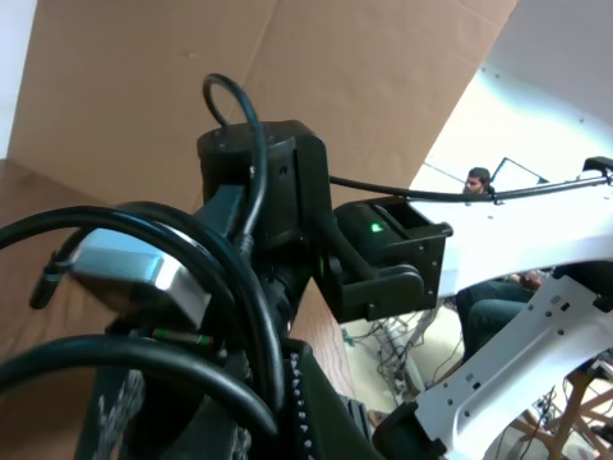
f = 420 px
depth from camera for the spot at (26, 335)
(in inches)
19.0 inches
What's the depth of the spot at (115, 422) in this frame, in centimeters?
16.1 centimeters
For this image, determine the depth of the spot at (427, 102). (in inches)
33.1 inches
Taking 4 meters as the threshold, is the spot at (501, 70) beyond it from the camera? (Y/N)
N
